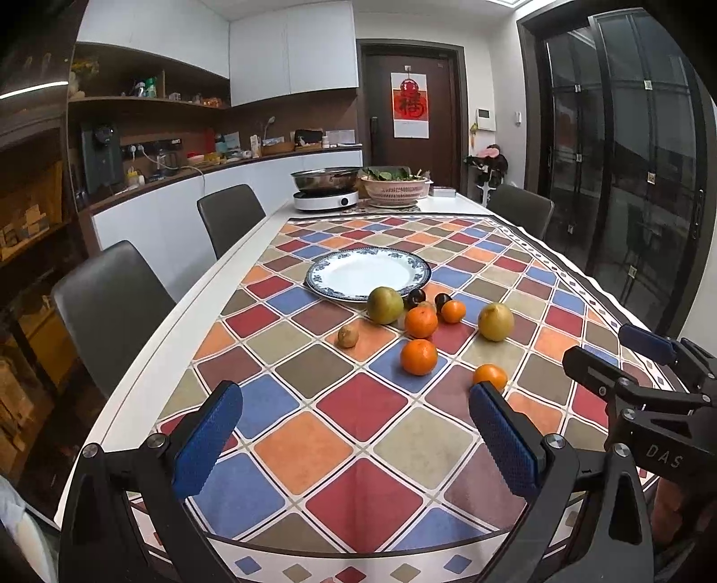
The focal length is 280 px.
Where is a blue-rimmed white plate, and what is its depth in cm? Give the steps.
Location: (347, 276)
Edge pixels: (304, 282), (428, 266)
Apparent span = √((428 − 304)² + (282 − 266)²) = 125 px
Real span ≈ 22.2 cm
Depth = focal length × real span / apparent span = 280 × 22.2 / 125 = 49.7 cm
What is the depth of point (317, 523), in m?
0.159
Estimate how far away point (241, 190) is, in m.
1.045
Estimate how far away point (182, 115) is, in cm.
136.0
